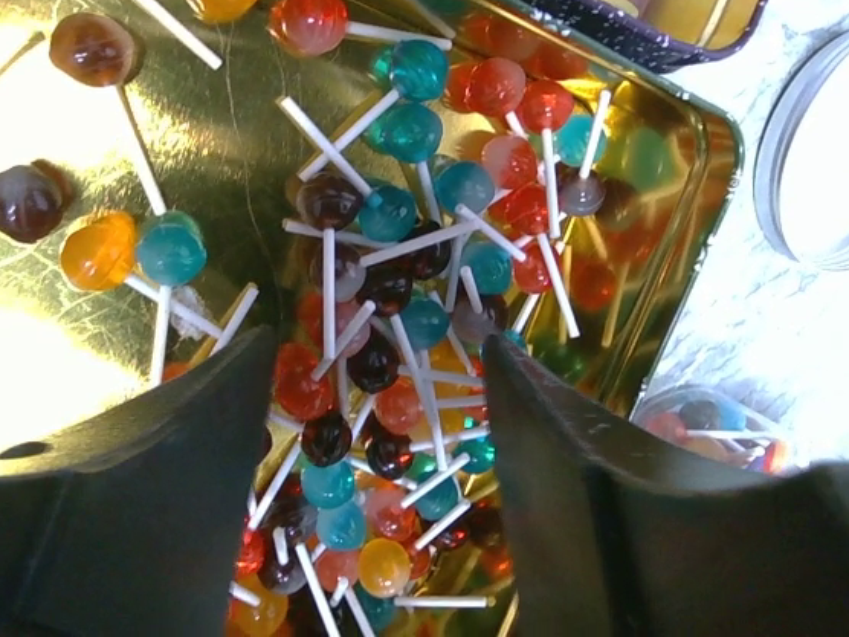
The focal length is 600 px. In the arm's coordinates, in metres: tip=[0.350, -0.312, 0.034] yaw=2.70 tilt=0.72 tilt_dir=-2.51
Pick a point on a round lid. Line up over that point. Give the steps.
Round lid: at (822, 182)
Going straight down, the gripper lands at: (369, 336)
Error right in the image: about 0.177 m
Error up in the image: about 0.034 m
Image right, in the arm's axes = (cos(yaw), sin(yaw)) = (cos(2.70), sin(2.70)) = (-0.904, 0.427)
Image up, in the arm's axes = (-sin(yaw), cos(yaw)) = (-0.427, -0.904)
Move = error right * image right + error up * image up = 0.177 * (-0.904, 0.427) + 0.034 * (-0.427, -0.904) = (-0.175, 0.045) m
New position = tip + move = (0.350, -0.312) + (-0.175, 0.045) = (0.175, -0.267) m
Length of the move = sqrt((-0.175)^2 + 0.045^2) = 0.181 m
Already lined up (within 0.02 m)? 0.181 >= 0.02, so no
